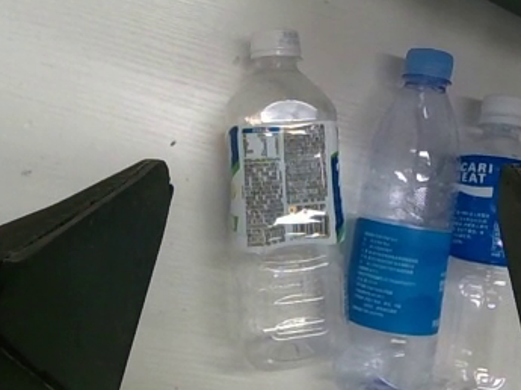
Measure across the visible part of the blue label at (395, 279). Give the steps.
Physical span ≈ 6.2 cm
Opposite edges: (389, 331), (403, 226)
Span in the image = √((403 - 389)² + (331 - 226)²) = 106 px
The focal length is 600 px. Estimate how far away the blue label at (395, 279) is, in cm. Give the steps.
Depth = focal length × physical span / span in the image = 600 × 6.2 / 106 = 35.1 cm
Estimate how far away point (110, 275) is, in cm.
11.5
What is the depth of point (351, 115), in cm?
41.6
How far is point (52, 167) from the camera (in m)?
0.355
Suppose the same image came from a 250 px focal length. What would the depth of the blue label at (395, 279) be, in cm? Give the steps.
Depth = focal length × physical span / span in the image = 250 × 6.2 / 106 = 14.6 cm
